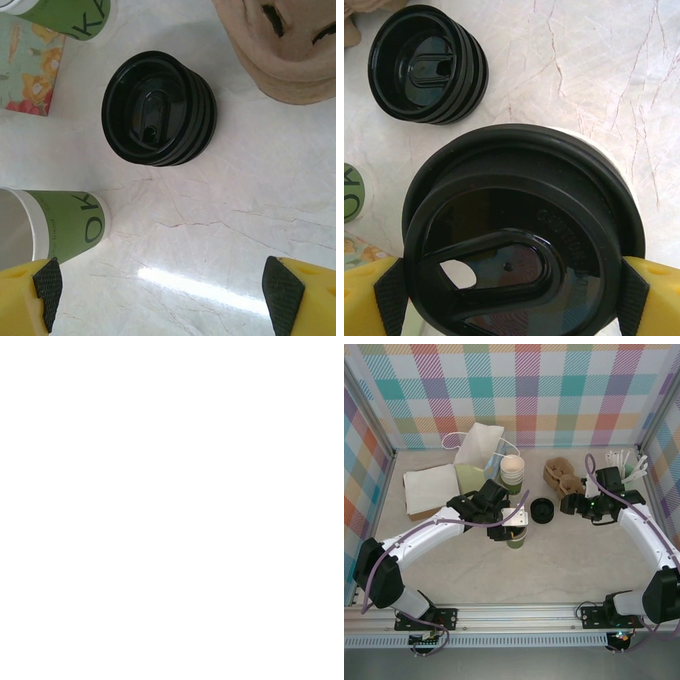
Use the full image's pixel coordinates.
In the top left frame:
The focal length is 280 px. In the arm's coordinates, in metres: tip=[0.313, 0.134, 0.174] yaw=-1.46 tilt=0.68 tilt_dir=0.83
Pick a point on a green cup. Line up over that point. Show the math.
Green cup: at (56, 225)
Spot straight below the gripper: (250, 213)
Error right in the picture ≈ -0.153 m
Error up in the picture ≈ -0.010 m
Picture right, in the arm's axes = (cos(yaw), sin(yaw)) = (cos(-1.46), sin(-1.46)) = (0.111, -0.994)
Picture up, in the arm's axes = (-sin(yaw), cos(yaw)) = (0.994, 0.111)
Move = error right · picture right + error up · picture up = -0.153 · (0.111, -0.994) + (-0.010) · (0.994, 0.111) = (-0.027, 0.151) m
Goal = tip + move = (0.313, 0.134) + (-0.027, 0.151) = (0.286, 0.285) m
Distance to move = √((-0.027)² + 0.151²) = 0.153 m
Lined up before the move (within 0.02 m)? 0.153 ≥ 0.02, so no
